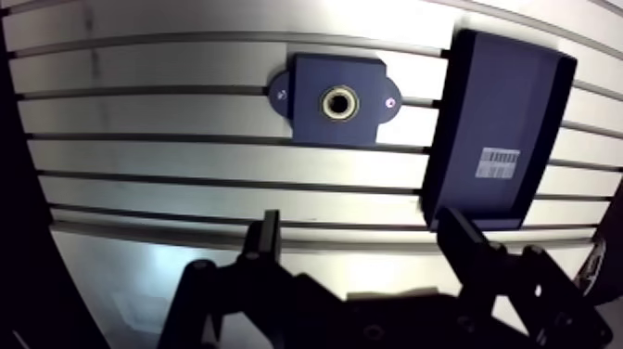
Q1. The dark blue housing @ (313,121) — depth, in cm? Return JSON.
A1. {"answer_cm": 30.1}

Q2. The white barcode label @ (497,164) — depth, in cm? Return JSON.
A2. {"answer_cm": 34.2}

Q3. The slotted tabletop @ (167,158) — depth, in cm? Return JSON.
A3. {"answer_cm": 34.8}

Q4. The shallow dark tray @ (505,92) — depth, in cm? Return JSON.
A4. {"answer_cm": 29.9}

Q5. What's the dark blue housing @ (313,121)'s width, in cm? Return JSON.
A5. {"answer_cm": 7.8}

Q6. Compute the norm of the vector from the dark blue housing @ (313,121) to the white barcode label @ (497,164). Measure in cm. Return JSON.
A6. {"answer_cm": 20.9}

